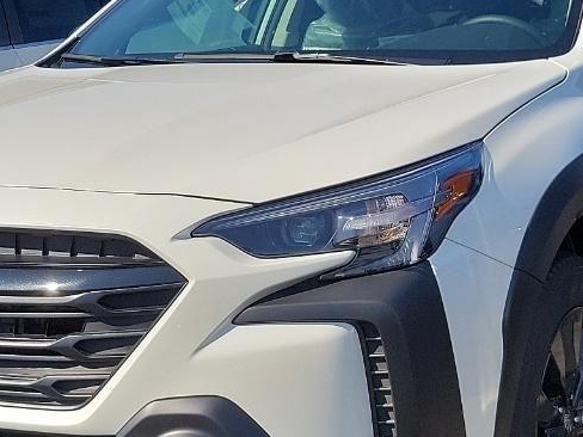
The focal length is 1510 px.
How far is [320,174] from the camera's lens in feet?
10.2

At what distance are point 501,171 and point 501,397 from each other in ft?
1.64

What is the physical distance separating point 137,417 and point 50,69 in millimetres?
1800

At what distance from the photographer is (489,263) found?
323 centimetres

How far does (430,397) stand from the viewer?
10.0 ft

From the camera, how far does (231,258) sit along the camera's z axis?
3.01m

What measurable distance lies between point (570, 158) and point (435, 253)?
68cm

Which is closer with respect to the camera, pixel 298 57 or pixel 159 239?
pixel 159 239

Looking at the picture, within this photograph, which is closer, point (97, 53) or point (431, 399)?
point (431, 399)

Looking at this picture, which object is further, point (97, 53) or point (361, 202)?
point (97, 53)

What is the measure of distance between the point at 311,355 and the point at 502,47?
140cm

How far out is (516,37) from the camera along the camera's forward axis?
13.4 feet

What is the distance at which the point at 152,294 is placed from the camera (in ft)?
9.93

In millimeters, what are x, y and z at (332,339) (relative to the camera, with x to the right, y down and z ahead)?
(81, 238, 2974)

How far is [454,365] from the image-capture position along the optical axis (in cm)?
310

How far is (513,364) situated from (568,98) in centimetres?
81

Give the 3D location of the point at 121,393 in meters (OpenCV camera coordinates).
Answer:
(-0.34, 0.35, 3.02)

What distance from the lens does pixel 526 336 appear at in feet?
10.9

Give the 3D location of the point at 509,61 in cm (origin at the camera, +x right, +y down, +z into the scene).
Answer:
(56, -41, 392)

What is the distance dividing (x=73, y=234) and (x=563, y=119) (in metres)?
1.30

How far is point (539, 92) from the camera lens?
12.1 ft
